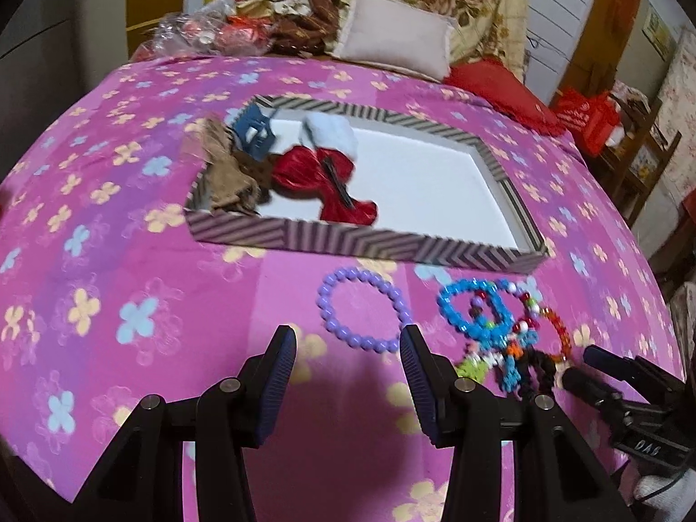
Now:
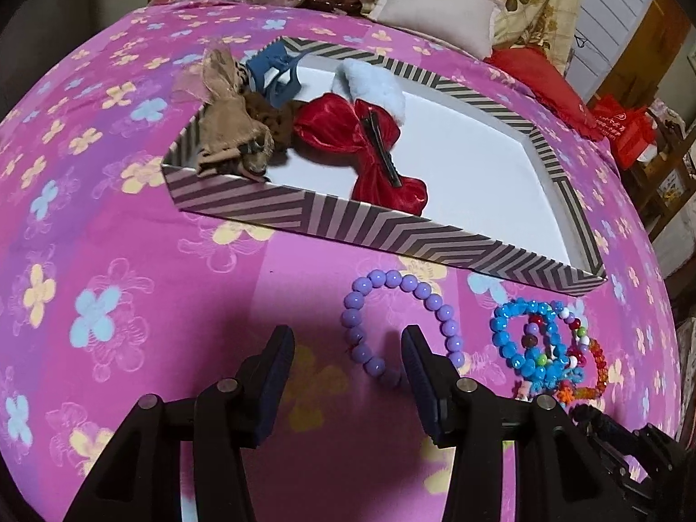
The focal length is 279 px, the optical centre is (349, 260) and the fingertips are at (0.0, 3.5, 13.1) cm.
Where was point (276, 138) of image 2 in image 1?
[261, 185]
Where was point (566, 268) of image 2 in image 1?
[499, 249]
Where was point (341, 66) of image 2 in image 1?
[305, 118]
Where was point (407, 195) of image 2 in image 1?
[359, 215]
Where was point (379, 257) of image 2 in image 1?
[342, 260]
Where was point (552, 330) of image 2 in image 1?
[496, 301]
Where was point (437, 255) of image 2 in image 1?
[386, 253]
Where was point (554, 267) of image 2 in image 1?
[487, 249]
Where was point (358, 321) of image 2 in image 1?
[328, 303]
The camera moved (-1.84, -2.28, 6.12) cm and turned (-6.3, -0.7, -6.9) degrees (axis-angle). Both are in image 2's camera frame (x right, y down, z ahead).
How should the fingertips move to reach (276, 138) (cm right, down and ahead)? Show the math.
Match in image 1: (261, 185)
Lens distortion: small
Without the rotation = (261, 185) rotated by (6.3, 0.7, 6.9) degrees = (273, 141)
Disparity in x = 273 - 276 = -3 px, too small to triangulate
Depth by eye ~ 15.3 cm
Right of the camera ~ -4.4 cm
Down from the camera ~ -7.4 cm
From the fingertips = (right, down, depth) - fingertips = (-4.4, -7.4, 15.3) - (0.0, 3.5, 13.1) = (-4.4, -10.9, 2.2) cm
Would closing now pinch that exact spot? no
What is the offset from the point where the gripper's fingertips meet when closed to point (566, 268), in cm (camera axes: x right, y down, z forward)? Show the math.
Match in image 1: (499, 249)
Lens distortion: too large to triangulate
Depth by eye ~ 14.9 cm
Right of the camera ~ 15.0 cm
Down from the camera ~ 0.5 cm
From the fingertips = (right, down, depth) - fingertips = (15.0, 0.5, 14.9) - (0.0, 3.5, 13.1) = (15.0, -3.0, 1.8) cm
Would closing now pinch that exact spot? no
